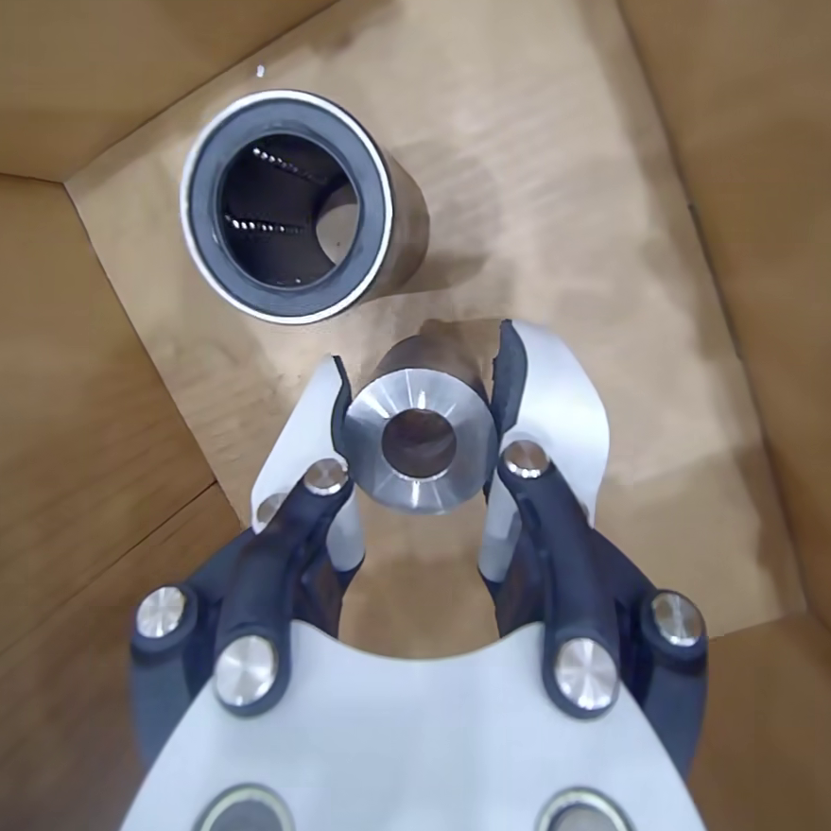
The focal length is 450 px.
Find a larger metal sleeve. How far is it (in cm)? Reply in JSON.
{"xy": [291, 205], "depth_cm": 13.8}
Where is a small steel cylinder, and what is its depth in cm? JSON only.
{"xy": [414, 448], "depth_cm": 11.4}
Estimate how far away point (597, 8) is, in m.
0.140
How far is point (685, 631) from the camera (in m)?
0.063
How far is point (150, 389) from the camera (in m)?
0.183
